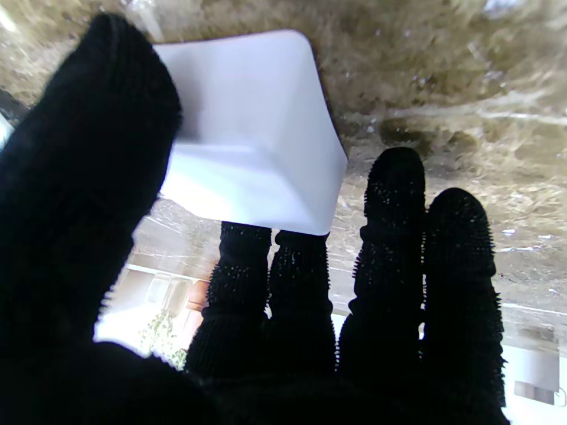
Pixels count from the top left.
Tell me the distance from the viewpoint to the spot at pixel (261, 66).
a) 157 mm b) 79 mm
b) 79 mm

camera to the spot at pixel (167, 326) distance pls
a) 1640 mm b) 184 mm c) 791 mm d) 381 mm
c) 791 mm

Give the 3D distance separating the spot at pixel (261, 66) and the spot at pixel (355, 60). [millimetres]
23 mm

Distance from camera to the spot at pixel (557, 222) minus distance to the spot at pixel (266, 141): what is it?
a) 46 mm b) 20 mm c) 30 mm d) 13 mm
a) 46 mm

For this image, determine the depth of the spot at pixel (272, 192).
a) 91 mm b) 45 mm
a) 91 mm

From this vantage point, how far off is the spot at pixel (355, 60)?
a) 80 mm b) 55 mm
a) 80 mm

